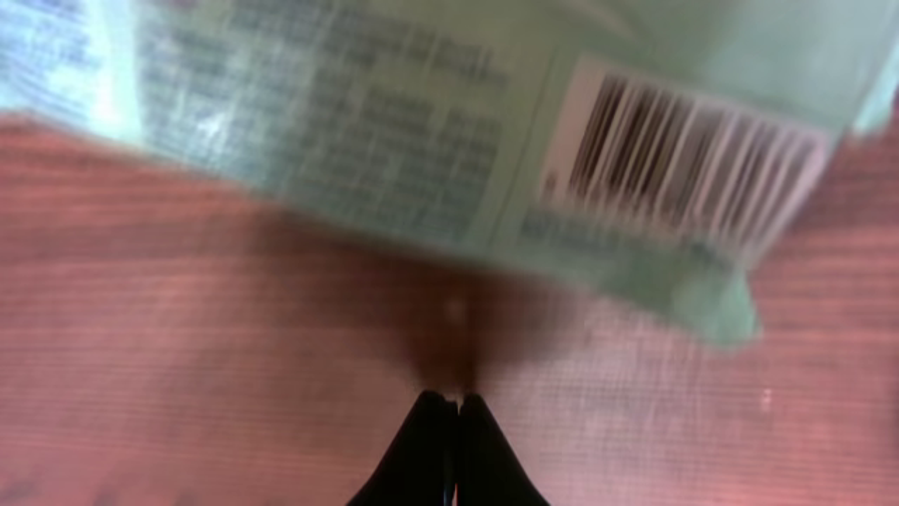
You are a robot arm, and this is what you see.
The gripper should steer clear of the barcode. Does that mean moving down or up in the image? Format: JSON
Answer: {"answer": "down"}
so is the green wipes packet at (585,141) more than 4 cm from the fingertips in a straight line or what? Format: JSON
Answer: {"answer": true}
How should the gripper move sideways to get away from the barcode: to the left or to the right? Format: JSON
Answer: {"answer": "left"}
